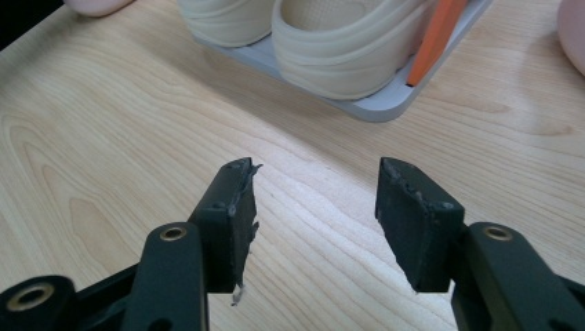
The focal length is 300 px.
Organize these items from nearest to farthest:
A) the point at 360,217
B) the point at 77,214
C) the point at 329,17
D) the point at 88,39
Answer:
the point at 360,217 < the point at 329,17 < the point at 77,214 < the point at 88,39

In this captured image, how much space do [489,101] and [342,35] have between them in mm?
108

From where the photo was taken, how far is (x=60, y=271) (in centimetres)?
20.7

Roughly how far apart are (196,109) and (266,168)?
0.305ft

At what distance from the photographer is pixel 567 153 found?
0.544 feet

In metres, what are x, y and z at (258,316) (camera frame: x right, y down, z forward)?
(-0.018, 0.082, 0.162)

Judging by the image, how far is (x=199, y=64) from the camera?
0.285 metres

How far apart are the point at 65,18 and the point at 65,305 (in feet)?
1.630

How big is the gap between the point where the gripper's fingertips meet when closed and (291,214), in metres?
0.079

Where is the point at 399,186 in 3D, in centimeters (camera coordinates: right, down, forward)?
(3.1, 0.6, 8.5)

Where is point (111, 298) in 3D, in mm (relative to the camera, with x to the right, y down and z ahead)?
(-38, 28, 63)

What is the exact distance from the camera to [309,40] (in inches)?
6.69

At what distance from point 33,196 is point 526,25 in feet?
1.343

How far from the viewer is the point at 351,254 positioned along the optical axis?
16.7 centimetres

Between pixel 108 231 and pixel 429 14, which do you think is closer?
pixel 429 14

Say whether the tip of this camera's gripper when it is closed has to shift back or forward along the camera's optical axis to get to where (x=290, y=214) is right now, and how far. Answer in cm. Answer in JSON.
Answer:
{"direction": "forward", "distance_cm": 7.5}

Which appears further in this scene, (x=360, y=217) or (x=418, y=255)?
(x=360, y=217)

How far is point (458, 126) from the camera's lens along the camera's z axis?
0.190m

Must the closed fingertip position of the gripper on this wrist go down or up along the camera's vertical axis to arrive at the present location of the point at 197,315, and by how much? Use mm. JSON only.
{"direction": "down", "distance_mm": 18}

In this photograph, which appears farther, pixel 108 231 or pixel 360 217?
pixel 108 231

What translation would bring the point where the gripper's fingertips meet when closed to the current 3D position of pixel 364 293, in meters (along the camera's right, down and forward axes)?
(0.029, 0.060, 0.043)

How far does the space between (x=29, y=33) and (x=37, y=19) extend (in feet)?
0.122

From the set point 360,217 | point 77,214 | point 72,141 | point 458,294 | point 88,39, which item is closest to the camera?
point 458,294

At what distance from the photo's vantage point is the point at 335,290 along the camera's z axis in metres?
0.160

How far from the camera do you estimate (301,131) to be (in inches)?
8.53

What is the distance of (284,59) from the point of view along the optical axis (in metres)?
0.191

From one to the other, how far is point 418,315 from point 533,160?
0.109 m
